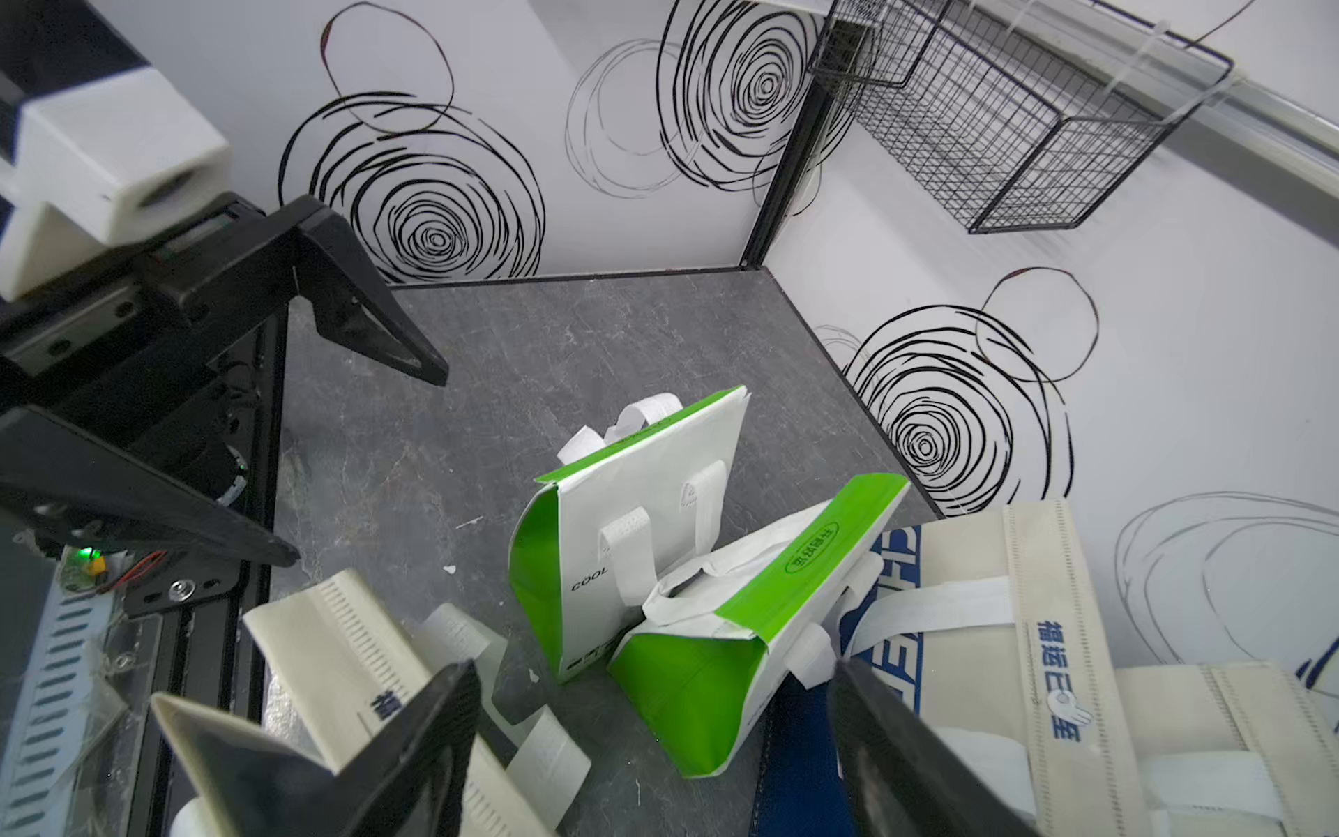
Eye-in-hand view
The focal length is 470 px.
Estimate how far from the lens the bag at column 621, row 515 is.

The camera is 23.9 centimetres from the bag at column 621, row 515.

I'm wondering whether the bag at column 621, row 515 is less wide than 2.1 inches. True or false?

False.

